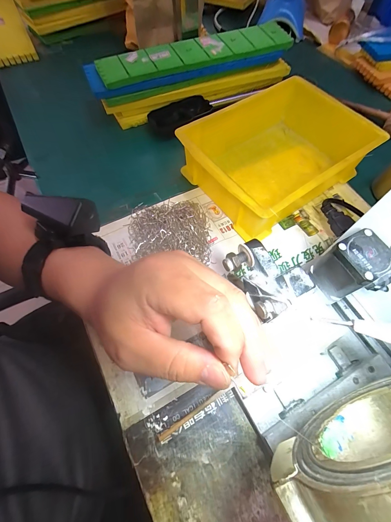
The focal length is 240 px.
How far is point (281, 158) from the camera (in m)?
0.320
